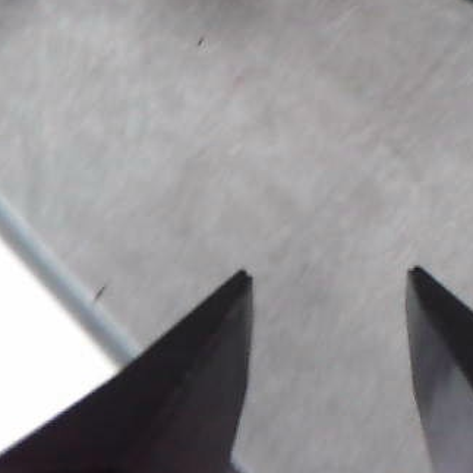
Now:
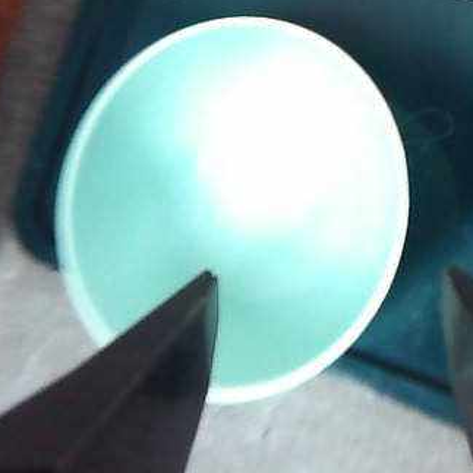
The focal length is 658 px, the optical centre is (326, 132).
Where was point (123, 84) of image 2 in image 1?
out of view
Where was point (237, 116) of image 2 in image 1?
out of view
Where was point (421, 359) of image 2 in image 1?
out of view
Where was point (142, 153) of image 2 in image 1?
out of view
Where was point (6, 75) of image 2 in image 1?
out of view
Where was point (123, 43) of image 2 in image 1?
out of view
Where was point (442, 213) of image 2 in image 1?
out of view
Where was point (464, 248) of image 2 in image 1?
out of view
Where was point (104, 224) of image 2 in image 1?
out of view
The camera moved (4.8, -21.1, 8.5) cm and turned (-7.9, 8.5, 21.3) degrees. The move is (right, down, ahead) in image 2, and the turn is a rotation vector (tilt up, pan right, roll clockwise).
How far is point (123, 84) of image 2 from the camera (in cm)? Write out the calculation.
Match in image 1: out of view, so can't triangulate
Depth ≈ 23.3 cm
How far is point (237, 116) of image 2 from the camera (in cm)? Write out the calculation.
Match in image 1: out of view, so can't triangulate
Depth ≈ 26.2 cm
